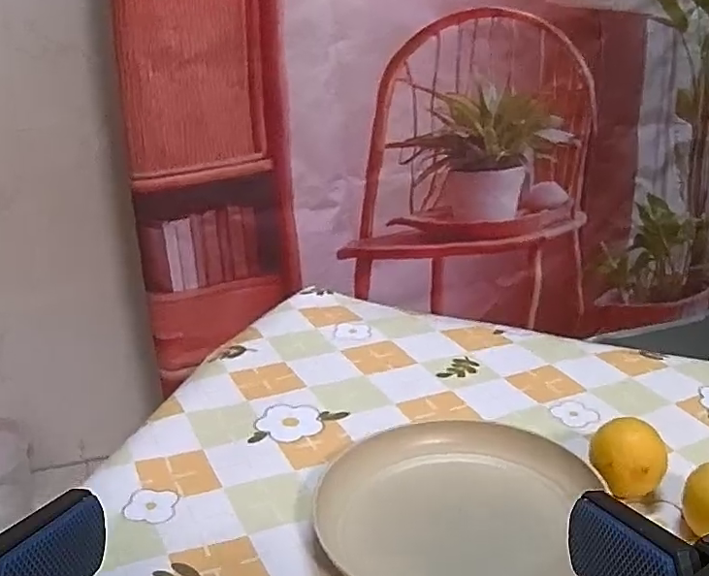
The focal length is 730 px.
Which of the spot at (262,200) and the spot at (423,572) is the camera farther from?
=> the spot at (262,200)
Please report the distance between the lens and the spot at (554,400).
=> 614 mm
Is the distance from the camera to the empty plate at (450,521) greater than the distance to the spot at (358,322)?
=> no
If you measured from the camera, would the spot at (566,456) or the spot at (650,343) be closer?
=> the spot at (566,456)
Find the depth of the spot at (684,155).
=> 1262 mm
